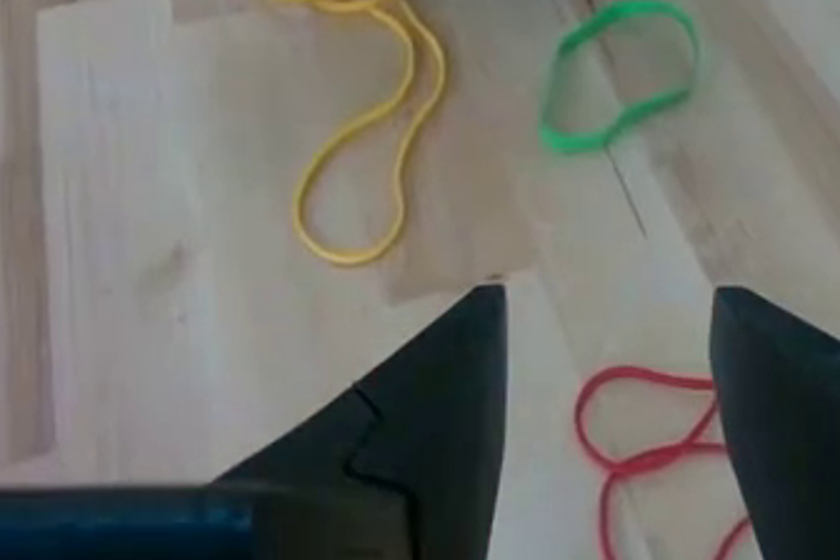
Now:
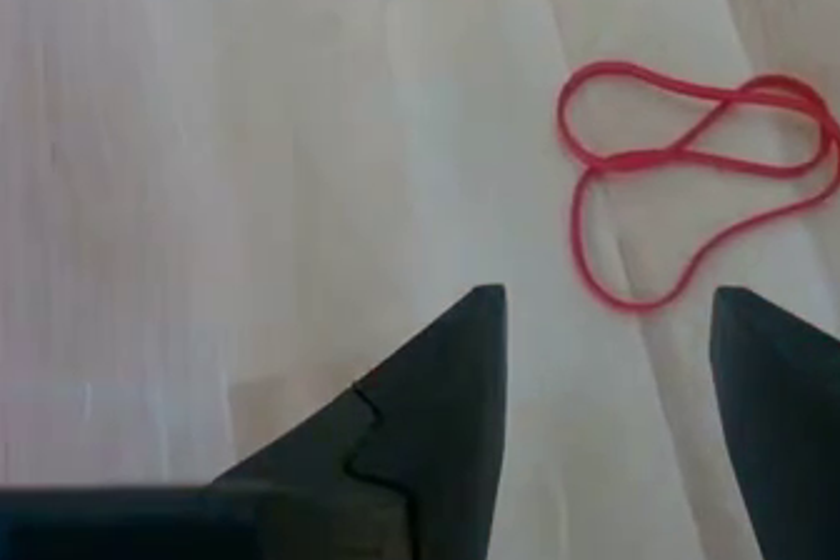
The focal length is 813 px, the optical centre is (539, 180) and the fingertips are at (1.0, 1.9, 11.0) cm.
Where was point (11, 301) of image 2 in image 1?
out of view
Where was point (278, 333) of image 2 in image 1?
out of view
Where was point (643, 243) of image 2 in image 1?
[668, 539]
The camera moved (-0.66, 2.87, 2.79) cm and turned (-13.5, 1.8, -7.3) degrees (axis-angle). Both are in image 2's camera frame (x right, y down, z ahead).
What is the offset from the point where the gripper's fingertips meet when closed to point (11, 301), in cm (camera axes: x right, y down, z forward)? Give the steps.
Match in image 1: out of view, so can't triangulate
Depth ≈ 16.2 cm
Right of the camera ≈ -10.7 cm
Down from the camera ≈ 2.4 cm
Offset = (right, down, depth) − fingertips = (-10.7, 2.4, 16.2) − (1.0, 1.9, 11.0) = (-11.7, 0.5, 5.2) cm
Is that point where the fingertips would close? no
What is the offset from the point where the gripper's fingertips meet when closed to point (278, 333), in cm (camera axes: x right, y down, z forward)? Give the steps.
Match in image 1: out of view, so can't triangulate
Depth ≈ 16.8 cm
Right of the camera = (x − centre x) × depth ÷ focal length = (278 − 539) × 16.8 ÷ 813 = -5.4 cm
Down from the camera = (y − centre y) × depth ÷ focal length = (333 − 180) × 16.8 ÷ 813 = 3.2 cm
Offset = (right, down, depth) − fingertips = (-5.4, 3.2, 16.8) − (1.0, 1.9, 11.0) = (-6.4, 1.3, 5.8) cm
Is that point where the fingertips would close? no
